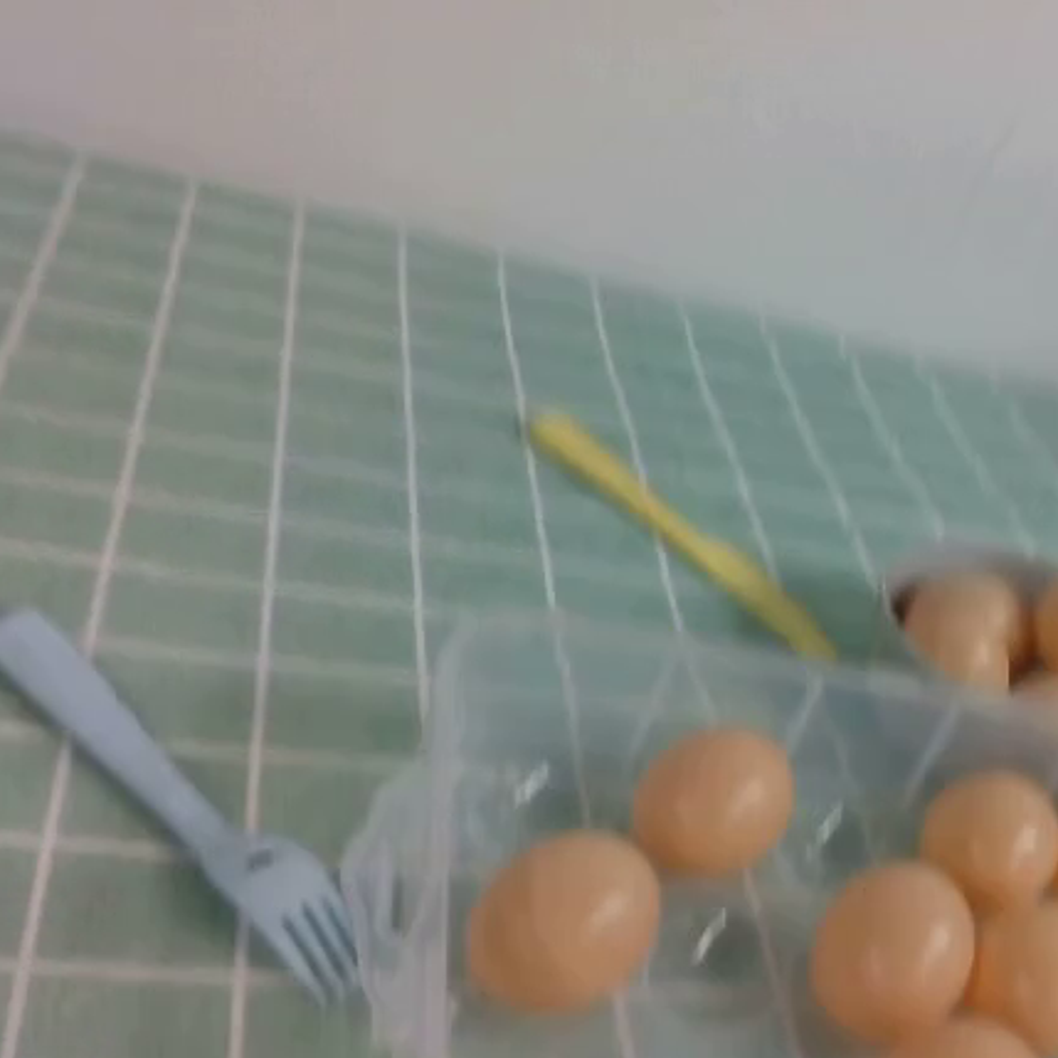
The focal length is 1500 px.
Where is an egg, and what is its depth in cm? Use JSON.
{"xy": [563, 926], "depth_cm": 35.1}
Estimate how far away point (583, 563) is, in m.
0.518
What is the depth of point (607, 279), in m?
0.699
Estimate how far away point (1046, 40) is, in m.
0.657
